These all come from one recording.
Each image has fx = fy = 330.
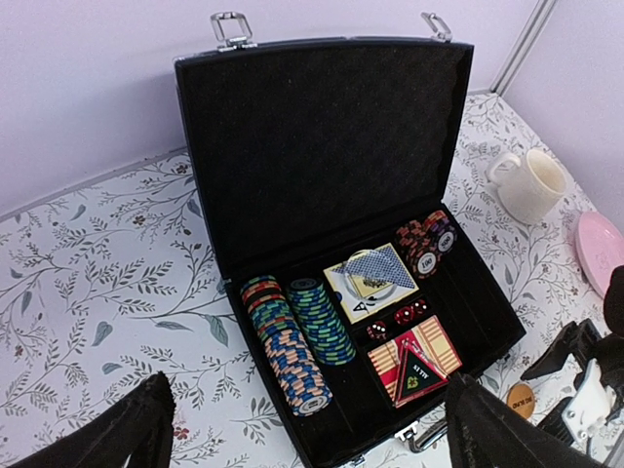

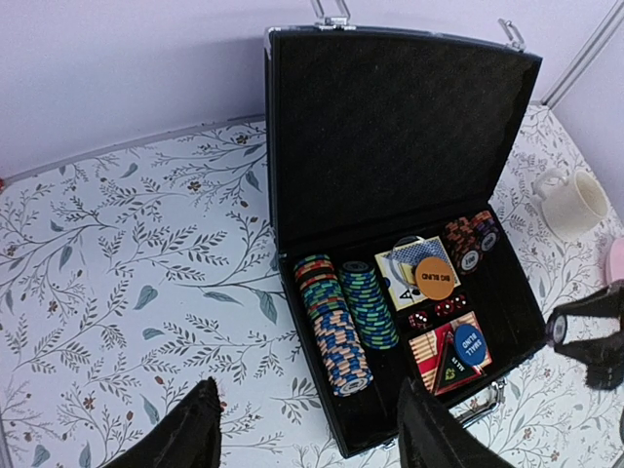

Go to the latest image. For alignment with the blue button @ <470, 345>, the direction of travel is right.
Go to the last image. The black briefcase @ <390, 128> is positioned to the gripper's right.
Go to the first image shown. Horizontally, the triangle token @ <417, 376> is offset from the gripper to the right.
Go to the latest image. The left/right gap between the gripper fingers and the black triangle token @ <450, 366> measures 14.6 centimeters to the right.
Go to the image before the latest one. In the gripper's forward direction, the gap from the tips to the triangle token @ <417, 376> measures 14.4 centimeters.
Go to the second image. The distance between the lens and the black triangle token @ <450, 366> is 30.3 centimeters.
